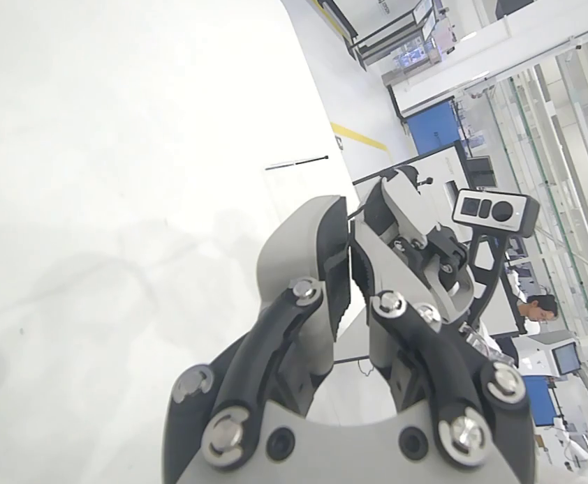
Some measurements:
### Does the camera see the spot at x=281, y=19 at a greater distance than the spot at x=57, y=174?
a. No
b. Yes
b

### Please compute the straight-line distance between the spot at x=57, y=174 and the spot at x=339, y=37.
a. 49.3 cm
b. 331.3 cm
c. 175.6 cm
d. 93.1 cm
b

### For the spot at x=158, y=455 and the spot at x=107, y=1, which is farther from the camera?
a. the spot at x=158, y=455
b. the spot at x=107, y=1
b

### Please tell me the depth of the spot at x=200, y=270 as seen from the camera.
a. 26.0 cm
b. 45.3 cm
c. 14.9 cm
a

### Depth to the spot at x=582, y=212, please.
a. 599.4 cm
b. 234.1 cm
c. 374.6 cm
c

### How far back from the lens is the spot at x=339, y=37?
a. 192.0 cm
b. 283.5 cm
b

